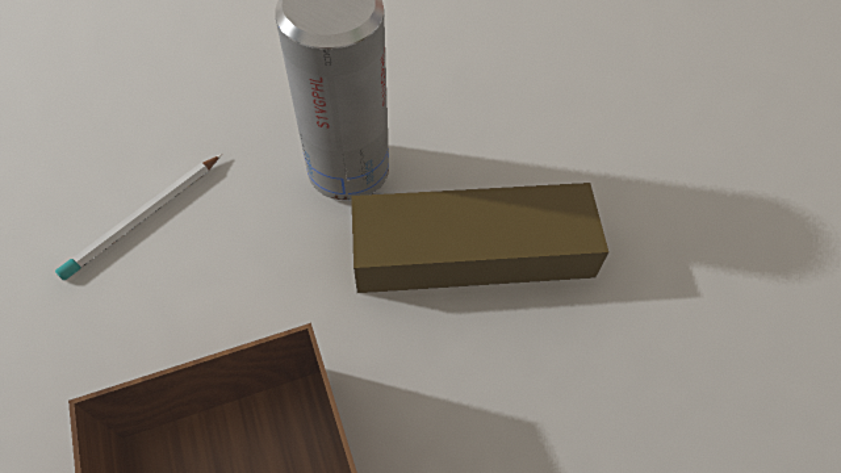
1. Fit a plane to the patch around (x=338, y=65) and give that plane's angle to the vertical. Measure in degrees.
0 deg
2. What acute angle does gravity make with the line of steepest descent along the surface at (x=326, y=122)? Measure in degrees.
0 deg
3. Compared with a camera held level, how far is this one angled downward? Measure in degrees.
58 deg
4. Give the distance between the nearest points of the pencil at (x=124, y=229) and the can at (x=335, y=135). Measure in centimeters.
6 centimeters
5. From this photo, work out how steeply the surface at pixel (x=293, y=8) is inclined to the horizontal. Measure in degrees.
0 deg
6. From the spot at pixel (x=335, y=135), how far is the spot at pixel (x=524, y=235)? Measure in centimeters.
12 centimeters
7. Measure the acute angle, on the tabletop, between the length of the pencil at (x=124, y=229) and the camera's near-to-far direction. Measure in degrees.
39 deg
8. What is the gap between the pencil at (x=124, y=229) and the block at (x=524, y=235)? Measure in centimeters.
10 centimeters
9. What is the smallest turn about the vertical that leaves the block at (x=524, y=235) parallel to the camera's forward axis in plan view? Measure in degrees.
83 deg
